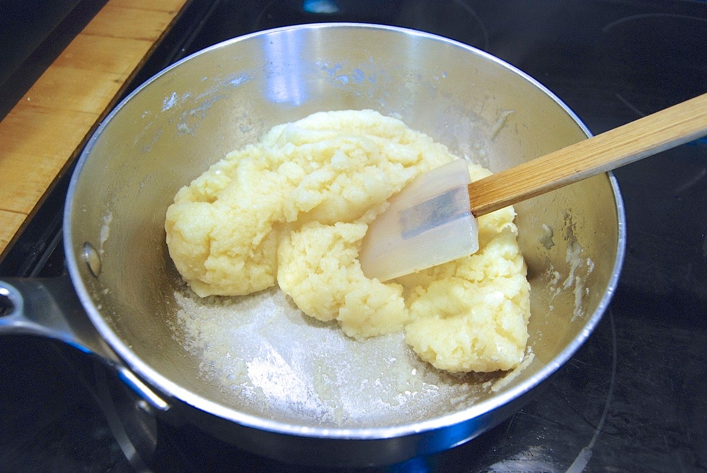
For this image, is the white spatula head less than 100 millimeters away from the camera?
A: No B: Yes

A

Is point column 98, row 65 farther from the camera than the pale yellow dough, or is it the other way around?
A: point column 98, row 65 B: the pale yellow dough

A

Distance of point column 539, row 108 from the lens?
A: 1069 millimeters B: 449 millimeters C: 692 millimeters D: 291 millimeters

D

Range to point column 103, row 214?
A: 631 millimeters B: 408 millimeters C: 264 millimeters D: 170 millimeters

C

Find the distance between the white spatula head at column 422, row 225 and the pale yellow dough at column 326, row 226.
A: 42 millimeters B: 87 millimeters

A

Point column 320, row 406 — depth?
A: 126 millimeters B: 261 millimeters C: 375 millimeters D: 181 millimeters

B

